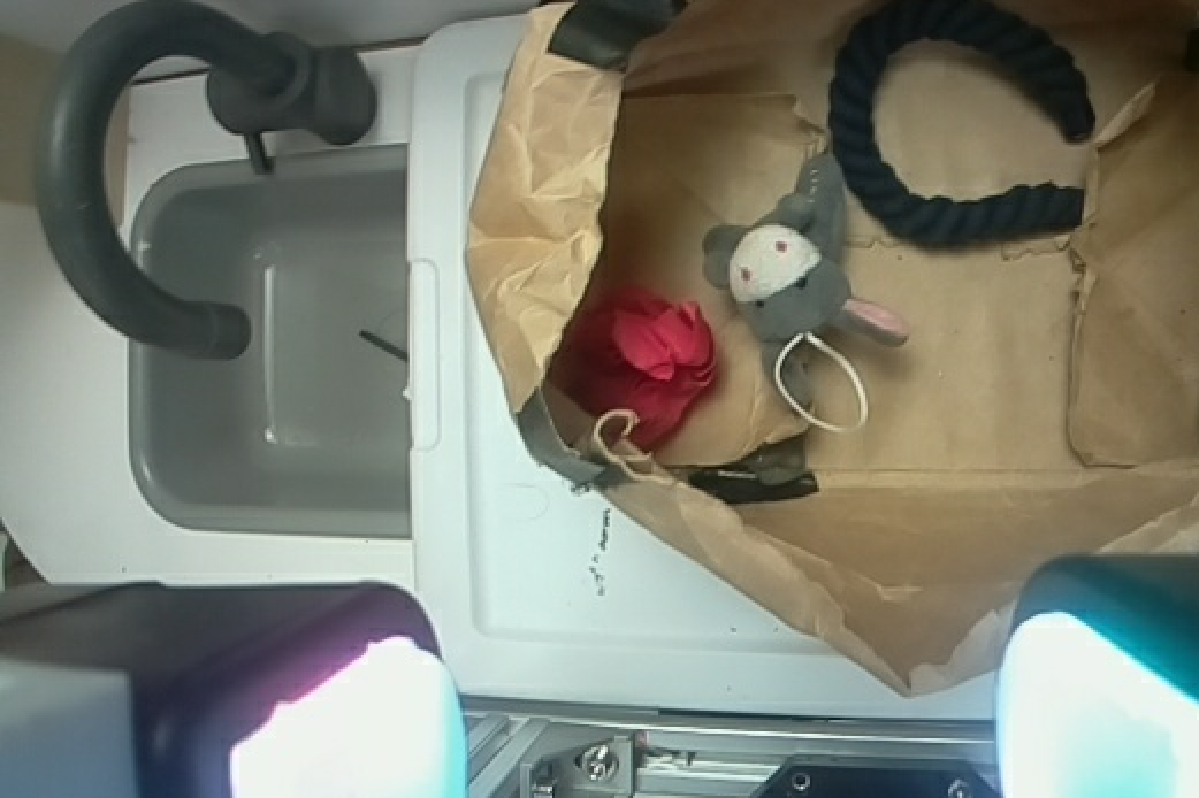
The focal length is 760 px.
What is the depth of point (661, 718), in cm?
30.9
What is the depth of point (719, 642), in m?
0.303
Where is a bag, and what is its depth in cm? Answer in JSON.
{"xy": [967, 594], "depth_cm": 18.6}
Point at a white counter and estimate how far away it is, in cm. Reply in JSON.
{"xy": [528, 562], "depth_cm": 31.6}
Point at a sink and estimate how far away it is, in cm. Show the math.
Pixel: (275, 353)
Endpoints: (269, 175), (269, 530)
Span in pixels = 530 - 175 = 355 px
Real span ≈ 17.0 cm
Distance = focal length * real span / span in pixels = 760 * 17.0 / 355 = 36.4 cm
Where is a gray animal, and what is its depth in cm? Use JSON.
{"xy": [781, 261], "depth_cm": 25.0}
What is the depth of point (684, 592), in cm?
30.6
